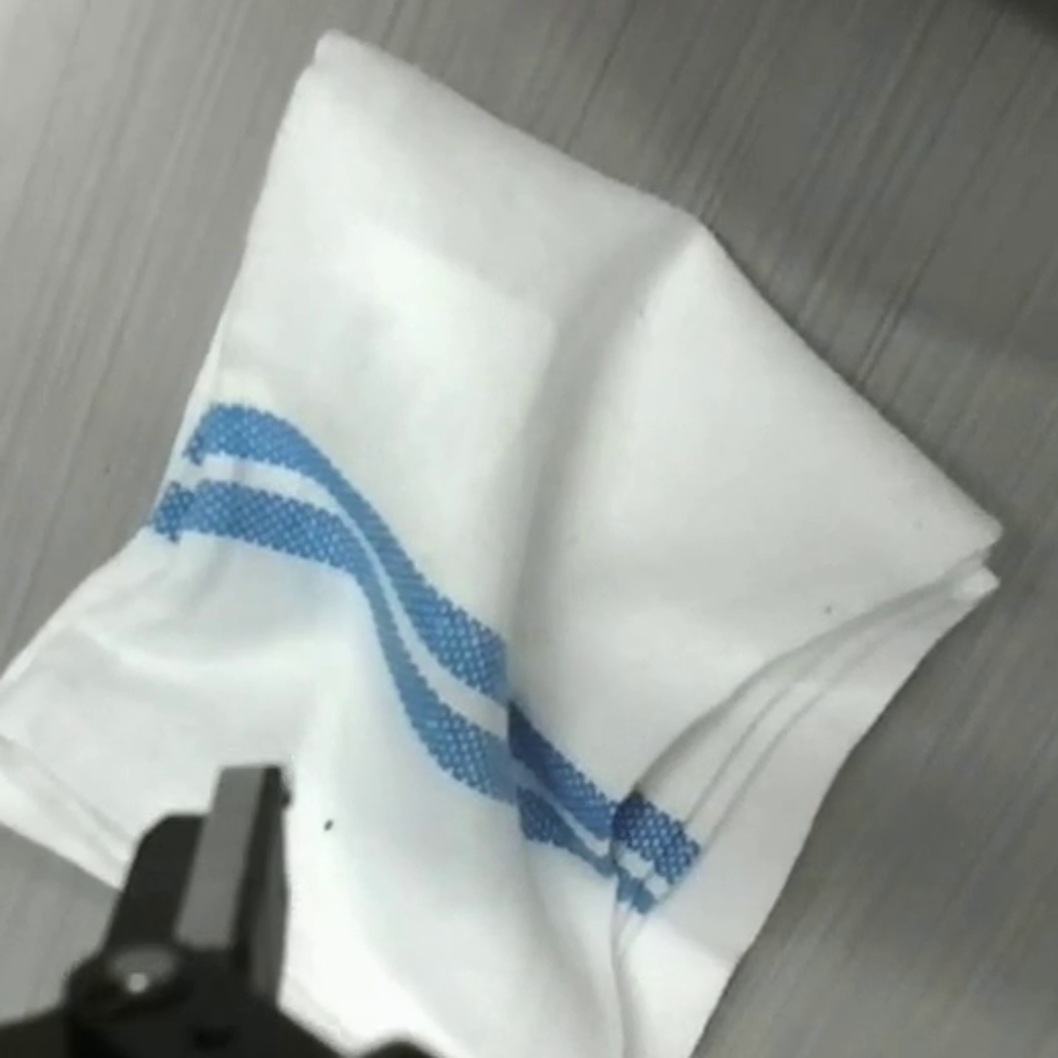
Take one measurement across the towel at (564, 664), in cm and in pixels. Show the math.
Real span ≈ 13.7 cm
Edge pixels: (183, 419), (810, 822)
Apparent span = sqrt((810 - 183)^2 + (822 - 419)^2) = 745 px
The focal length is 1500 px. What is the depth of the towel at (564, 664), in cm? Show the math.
Depth = focal length * real span / apparent span = 1500 * 13.7 / 745 = 27.6 cm
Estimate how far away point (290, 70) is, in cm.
25.2
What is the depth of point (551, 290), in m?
0.247
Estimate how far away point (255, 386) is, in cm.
25.7
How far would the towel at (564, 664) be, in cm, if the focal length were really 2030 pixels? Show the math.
Depth = focal length * real span / apparent span = 2030 * 13.7 / 745 = 37.3 cm
